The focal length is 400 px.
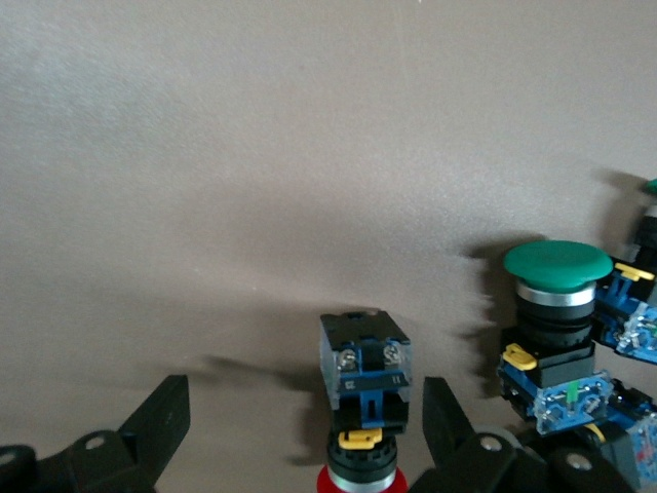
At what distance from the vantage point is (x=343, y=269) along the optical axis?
168 millimetres

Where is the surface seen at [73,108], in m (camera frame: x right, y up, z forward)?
(-0.092, 0.051, 0.140)

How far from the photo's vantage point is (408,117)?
15.9 centimetres

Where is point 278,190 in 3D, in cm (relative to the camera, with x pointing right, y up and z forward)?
(-2.1, 2.4, 15.7)

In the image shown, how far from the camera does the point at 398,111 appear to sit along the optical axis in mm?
158

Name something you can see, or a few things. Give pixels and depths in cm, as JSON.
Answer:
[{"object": "red-capped button", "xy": [366, 396], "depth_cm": 14.4}]

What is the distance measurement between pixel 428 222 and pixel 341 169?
44mm

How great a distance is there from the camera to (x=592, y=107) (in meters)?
0.17

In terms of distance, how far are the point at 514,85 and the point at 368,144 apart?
67 mm

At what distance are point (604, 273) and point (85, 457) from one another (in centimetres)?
17.7

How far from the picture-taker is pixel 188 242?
155mm

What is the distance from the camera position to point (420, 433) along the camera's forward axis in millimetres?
193

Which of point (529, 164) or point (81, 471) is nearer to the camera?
point (81, 471)

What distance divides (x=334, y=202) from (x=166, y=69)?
7.8 cm

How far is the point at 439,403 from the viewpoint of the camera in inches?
5.13

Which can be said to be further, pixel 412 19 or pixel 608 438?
pixel 608 438

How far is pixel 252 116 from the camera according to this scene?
150mm

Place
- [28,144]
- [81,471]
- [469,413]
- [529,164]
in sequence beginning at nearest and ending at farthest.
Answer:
[81,471], [28,144], [529,164], [469,413]
